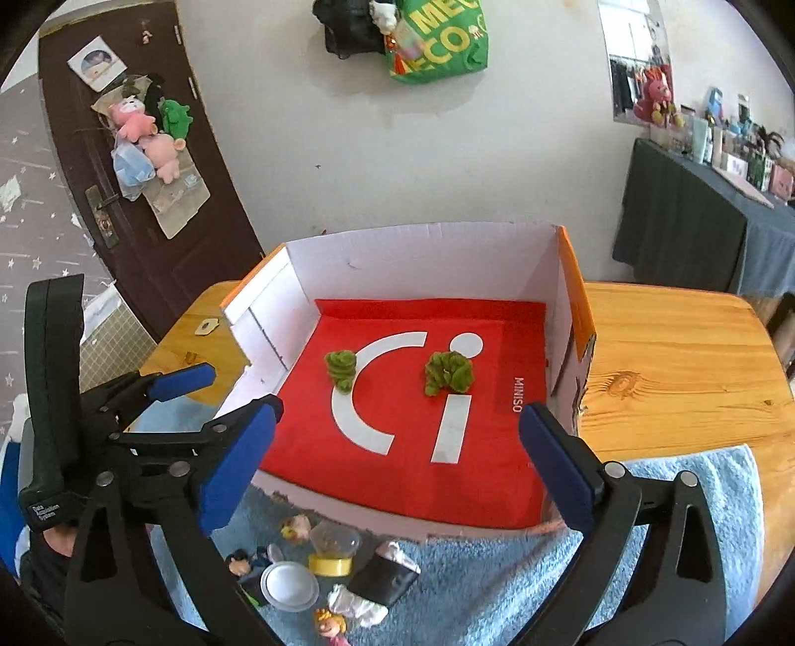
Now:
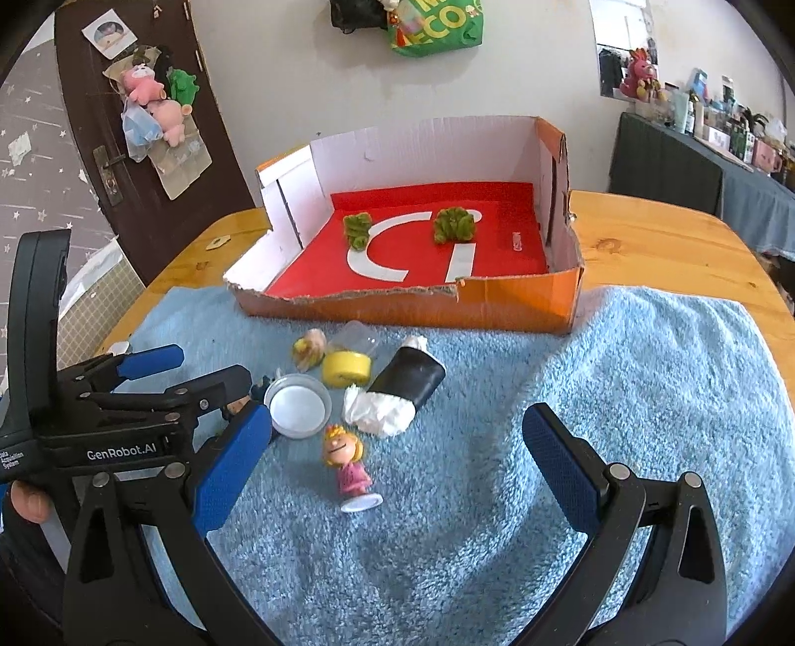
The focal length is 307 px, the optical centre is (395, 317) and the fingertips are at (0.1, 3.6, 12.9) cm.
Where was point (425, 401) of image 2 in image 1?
[399, 598]
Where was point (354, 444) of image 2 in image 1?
[338, 626]
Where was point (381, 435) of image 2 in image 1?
[359, 625]
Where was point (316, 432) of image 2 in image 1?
[308, 607]
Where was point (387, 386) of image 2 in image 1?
[364, 591]
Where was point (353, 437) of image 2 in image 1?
[337, 620]
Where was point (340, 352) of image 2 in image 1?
[322, 560]
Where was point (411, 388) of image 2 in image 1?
[384, 594]
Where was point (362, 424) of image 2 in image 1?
[344, 615]
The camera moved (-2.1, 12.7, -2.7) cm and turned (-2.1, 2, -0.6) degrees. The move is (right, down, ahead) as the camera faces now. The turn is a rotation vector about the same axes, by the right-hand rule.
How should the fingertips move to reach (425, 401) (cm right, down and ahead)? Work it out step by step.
Match in image 1: (399, 598)
Lens distortion: too large to triangulate
Depth by eye: about 16.5 cm
Right of the camera = (x - centre x) * depth / focal length = (425 - 395) * 16.5 / 307 = 1.6 cm
Down from the camera = (y - centre y) * depth / focal length = (401 - 317) * 16.5 / 307 = 4.5 cm
From the fingertips = (right, down, depth) - fingertips = (1.6, 4.5, 16.5) - (0.1, 3.6, 12.9) = (1.5, 0.9, 3.6) cm
Between the fingers? no
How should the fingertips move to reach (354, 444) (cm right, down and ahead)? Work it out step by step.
Match in image 1: (338, 626)
Lens distortion: too large to triangulate
Depth by eye: about 15.0 cm
Right of the camera: about -2.2 cm
Down from the camera: about 6.7 cm
From the fingertips = (right, down, depth) - fingertips = (-2.2, 6.7, 15.0) - (0.1, 3.6, 12.9) = (-2.3, 3.1, 2.1) cm
Between the fingers? no
